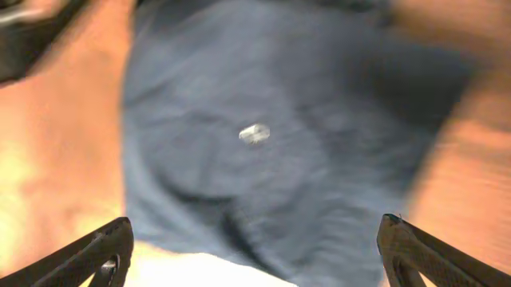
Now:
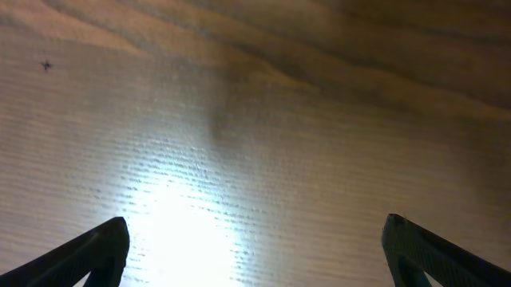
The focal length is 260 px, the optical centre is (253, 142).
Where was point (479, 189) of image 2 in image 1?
out of view
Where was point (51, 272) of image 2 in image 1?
on the gripper
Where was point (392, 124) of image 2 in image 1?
out of view
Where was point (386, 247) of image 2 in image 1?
on the gripper
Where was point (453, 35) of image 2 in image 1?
out of view
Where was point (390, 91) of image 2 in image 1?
out of view
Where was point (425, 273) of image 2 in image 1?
on the gripper
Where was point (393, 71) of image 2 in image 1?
out of view
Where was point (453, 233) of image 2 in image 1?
out of view
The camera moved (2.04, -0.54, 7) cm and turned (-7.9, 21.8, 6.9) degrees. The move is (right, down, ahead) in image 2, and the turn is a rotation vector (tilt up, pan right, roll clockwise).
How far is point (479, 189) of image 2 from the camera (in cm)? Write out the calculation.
In image 1: out of view, so can't triangulate
Estimated depth ≈ 17.2 cm
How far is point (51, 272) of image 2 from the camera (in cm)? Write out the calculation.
In image 1: it moves with the camera, so can't triangulate
Estimated depth ≈ 6.3 cm
